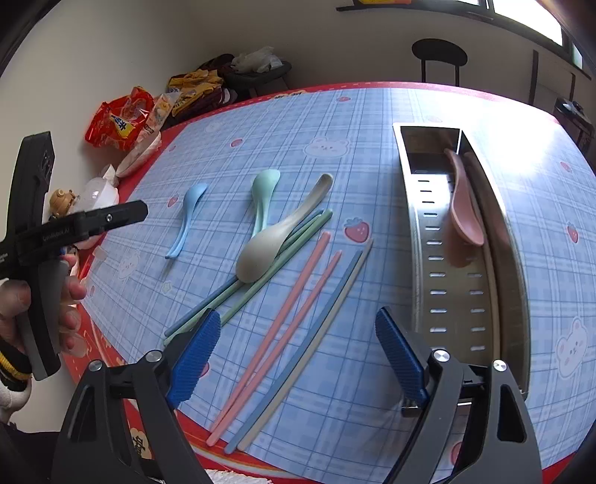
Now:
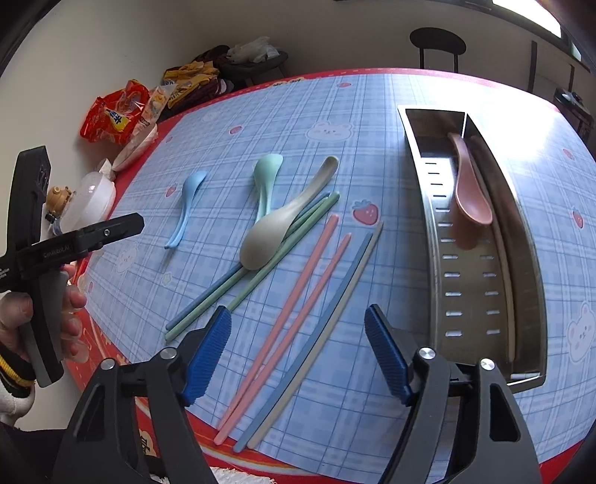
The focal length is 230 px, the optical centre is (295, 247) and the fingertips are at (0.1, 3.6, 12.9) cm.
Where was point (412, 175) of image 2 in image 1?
[403, 192]
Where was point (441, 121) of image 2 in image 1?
[438, 138]
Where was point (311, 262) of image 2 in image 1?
[302, 277]
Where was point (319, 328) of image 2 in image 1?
[307, 340]
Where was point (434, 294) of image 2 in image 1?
[415, 312]
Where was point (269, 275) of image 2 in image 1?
[262, 288]
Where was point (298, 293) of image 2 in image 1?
[289, 306]
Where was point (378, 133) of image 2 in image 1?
[374, 149]
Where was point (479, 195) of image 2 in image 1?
[471, 212]
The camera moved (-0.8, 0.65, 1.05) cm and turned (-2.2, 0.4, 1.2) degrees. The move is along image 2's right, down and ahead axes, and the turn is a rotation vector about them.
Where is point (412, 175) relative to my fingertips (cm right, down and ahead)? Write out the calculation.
Match in image 1: (403, 192)
Lens distortion: too large to triangulate
Depth: about 21.1 cm
Right of the camera: about 12.3 cm
Down from the camera: about -7.7 cm
From the fingertips = (right, down, depth) - fingertips = (12.3, -7.7, 21.1) - (0.1, 3.6, 12.9) = (12.2, -11.3, 8.2) cm
Between the fingers? no
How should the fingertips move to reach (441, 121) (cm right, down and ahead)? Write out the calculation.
Match in image 1: (438, 138)
Lens distortion: too large to triangulate
Depth: about 20.3 cm
Right of the camera: about 17.5 cm
Down from the camera: about -15.1 cm
From the fingertips = (right, down, depth) - fingertips = (17.5, -15.1, 20.3) - (0.1, 3.6, 12.9) = (17.4, -18.7, 7.4) cm
Between the fingers? no
